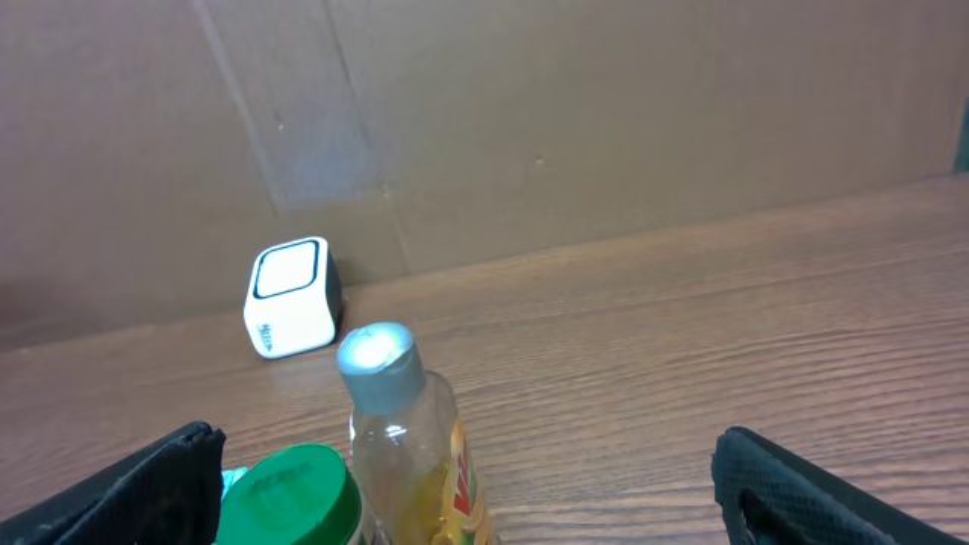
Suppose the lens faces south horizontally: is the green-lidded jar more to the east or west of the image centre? East.
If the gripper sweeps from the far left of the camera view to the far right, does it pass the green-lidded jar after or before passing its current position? Before.
